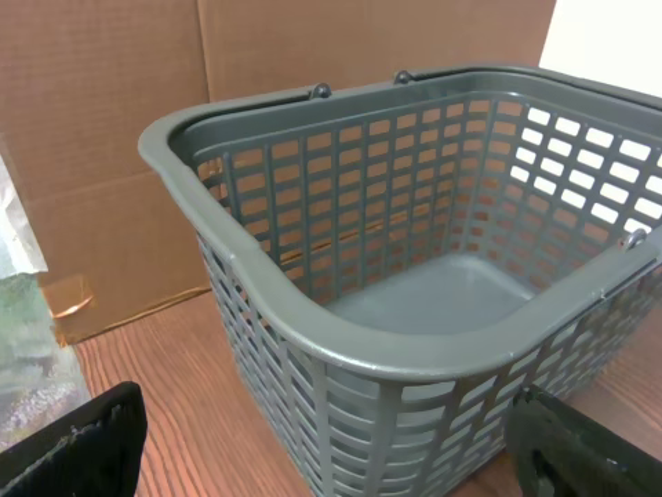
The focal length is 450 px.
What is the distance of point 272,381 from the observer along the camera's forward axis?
0.985 feet

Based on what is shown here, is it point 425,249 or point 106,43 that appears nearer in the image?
point 106,43

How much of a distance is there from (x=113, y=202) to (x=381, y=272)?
1.011 feet

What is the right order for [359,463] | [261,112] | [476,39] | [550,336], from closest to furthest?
[550,336], [359,463], [261,112], [476,39]

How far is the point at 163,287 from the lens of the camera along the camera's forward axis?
1.774 feet

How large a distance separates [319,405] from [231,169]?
0.711ft

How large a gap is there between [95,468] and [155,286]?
0.484m

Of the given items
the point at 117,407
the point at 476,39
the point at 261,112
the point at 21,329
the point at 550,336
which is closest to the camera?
the point at 117,407

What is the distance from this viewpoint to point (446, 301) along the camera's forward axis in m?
0.541

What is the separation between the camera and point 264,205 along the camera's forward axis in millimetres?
406

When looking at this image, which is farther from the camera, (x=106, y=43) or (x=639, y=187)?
(x=639, y=187)

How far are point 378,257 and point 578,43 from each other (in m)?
0.519

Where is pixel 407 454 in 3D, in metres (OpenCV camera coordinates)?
(0.041, 0.111, 0.241)

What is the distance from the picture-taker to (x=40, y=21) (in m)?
0.350

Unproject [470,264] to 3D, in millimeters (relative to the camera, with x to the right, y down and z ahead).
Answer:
(184, 21, 594)

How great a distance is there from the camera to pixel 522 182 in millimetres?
516

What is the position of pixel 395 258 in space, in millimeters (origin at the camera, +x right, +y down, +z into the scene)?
(78, 13, 550)

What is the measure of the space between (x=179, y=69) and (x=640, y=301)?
439 mm

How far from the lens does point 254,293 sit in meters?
0.179

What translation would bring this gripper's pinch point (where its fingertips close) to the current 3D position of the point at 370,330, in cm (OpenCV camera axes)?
(1.6, -0.5, 6.5)

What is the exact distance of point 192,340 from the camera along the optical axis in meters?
0.516

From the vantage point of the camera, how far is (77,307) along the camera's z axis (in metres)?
0.487

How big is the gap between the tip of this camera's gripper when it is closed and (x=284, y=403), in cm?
21.4

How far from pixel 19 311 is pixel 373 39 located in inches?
19.72

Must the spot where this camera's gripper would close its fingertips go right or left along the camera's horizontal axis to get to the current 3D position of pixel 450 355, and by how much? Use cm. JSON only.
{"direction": "right", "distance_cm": 4.3}

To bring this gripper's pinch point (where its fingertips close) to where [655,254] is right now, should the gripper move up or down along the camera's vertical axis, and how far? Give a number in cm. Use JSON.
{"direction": "up", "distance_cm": 3.1}

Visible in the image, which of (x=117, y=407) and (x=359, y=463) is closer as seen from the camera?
(x=117, y=407)
